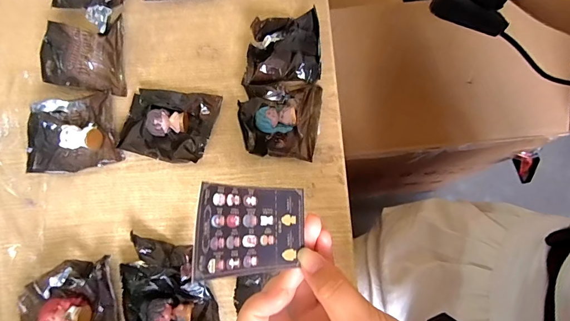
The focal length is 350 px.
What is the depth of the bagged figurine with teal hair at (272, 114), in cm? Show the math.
Opposite edges: (237, 116), (320, 116)
Real span ~ 8.3 cm
Span in pixels = 320 - 237 = 83 px
Distance = focal length * real span / span in pixels = 350 * 8.3 / 83 = 35.0 cm
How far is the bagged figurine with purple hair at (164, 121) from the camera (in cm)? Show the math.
Opposite edges: (129, 111), (211, 132)
Real span ~ 8.6 cm
Span in pixels = sqrt((211 - 129)**2 + (132 - 111)**2) = 85 px
Distance = focal length * real span / span in pixels = 350 * 8.6 / 85 = 35.4 cm
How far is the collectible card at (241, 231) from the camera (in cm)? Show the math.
Opposite edges: (194, 233), (304, 233)
Real span ~ 5.7 cm
Span in pixels = 304 - 194 = 110 px
Distance = focal length * real span / span in pixels = 350 * 5.7 / 110 = 18.1 cm
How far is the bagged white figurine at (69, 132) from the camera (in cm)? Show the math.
Opposite edges: (27, 156), (123, 156)
Real span ~ 9.7 cm
Span in pixels = 123 - 27 = 96 px
Distance = focal length * real span / span in pixels = 350 * 9.7 / 96 = 35.4 cm
